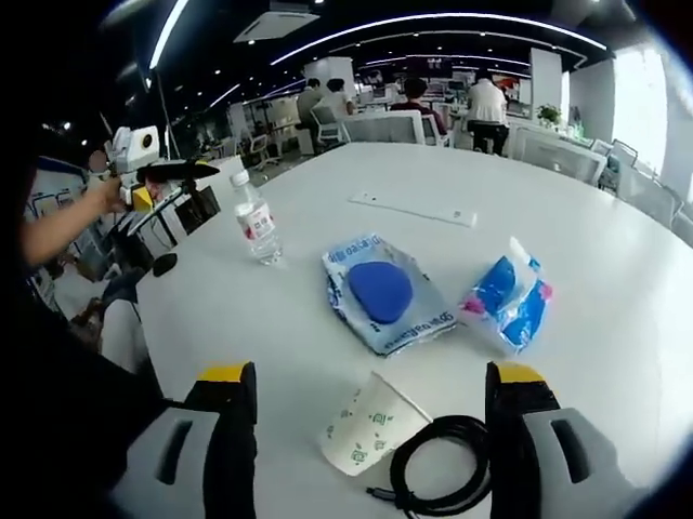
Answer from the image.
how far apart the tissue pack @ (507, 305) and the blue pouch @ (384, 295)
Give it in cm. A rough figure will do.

About 16 cm, straight-line.

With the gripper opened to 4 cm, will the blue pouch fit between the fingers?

no

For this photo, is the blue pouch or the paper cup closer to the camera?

the paper cup

